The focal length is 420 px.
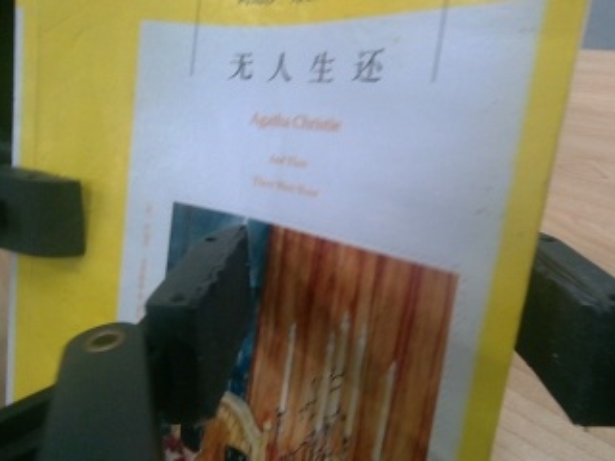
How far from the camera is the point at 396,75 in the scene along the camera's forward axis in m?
0.097

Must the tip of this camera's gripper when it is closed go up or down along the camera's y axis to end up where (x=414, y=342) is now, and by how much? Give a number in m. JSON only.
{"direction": "down", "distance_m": 0.021}

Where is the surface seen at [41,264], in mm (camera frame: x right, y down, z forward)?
(-79, 10, 130)

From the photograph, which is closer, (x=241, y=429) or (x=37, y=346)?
(x=241, y=429)

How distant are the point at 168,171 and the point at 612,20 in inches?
74.30

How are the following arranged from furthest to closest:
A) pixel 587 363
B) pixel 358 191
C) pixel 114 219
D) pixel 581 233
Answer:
pixel 581 233
pixel 114 219
pixel 358 191
pixel 587 363

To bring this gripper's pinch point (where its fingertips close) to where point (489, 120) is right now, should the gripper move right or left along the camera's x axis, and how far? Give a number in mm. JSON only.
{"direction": "right", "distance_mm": 23}

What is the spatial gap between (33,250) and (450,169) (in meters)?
0.111

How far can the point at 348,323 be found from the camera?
107 millimetres

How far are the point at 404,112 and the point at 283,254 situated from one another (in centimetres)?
4.6

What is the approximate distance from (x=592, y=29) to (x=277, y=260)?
1892 millimetres

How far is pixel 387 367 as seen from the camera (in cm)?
10.5

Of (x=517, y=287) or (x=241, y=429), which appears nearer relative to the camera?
(x=517, y=287)

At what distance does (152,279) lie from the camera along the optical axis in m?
0.120

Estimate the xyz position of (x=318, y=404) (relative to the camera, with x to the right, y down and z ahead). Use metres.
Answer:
(0.003, 0.047, 0.112)

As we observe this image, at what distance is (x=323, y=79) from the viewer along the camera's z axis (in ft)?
0.335

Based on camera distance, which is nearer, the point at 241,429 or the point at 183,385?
the point at 183,385

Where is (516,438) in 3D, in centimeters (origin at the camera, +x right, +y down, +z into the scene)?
(8.6, 8.6, 16.4)

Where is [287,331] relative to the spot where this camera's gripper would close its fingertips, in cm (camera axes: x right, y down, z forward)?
(-2.2, 2.0, 0.0)

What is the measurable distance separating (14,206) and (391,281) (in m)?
0.102

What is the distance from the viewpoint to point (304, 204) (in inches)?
4.18

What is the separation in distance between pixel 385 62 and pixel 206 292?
0.068 metres

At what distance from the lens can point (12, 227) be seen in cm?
11.9

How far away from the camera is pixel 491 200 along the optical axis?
75mm

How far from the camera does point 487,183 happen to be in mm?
75

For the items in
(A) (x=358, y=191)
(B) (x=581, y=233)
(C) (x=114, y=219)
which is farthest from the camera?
(B) (x=581, y=233)

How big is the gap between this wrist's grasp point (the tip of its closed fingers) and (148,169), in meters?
0.064
